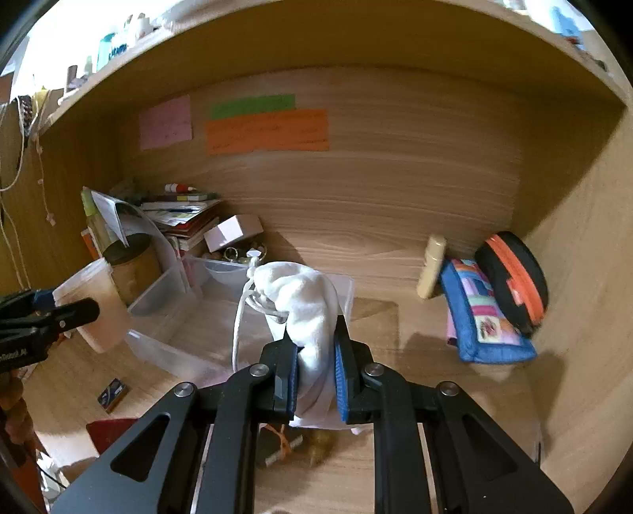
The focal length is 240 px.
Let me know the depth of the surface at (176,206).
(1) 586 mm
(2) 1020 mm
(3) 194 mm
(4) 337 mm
(4) 337 mm
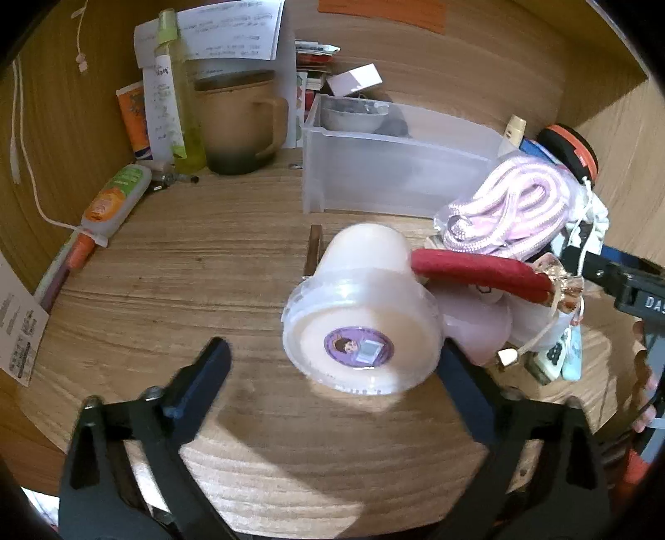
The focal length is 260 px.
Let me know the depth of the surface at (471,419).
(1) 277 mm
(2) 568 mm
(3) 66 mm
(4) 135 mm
(3) 66 mm
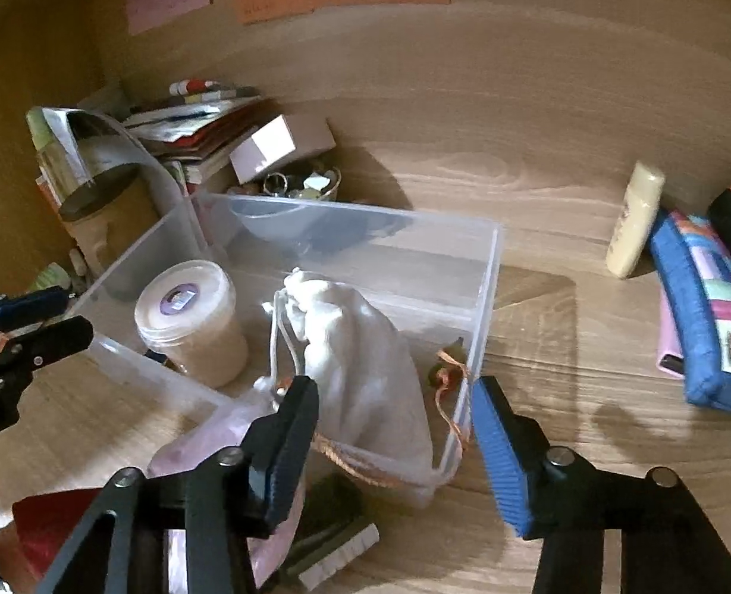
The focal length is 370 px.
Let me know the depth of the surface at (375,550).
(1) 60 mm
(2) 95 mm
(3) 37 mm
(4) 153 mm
(4) 153 mm
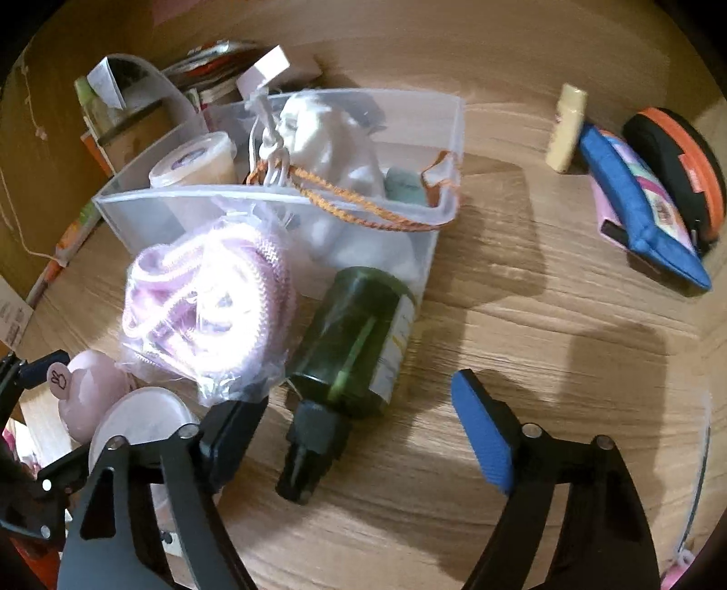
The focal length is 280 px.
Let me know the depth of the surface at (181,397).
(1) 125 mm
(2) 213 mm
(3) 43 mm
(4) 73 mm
(1) 125 mm
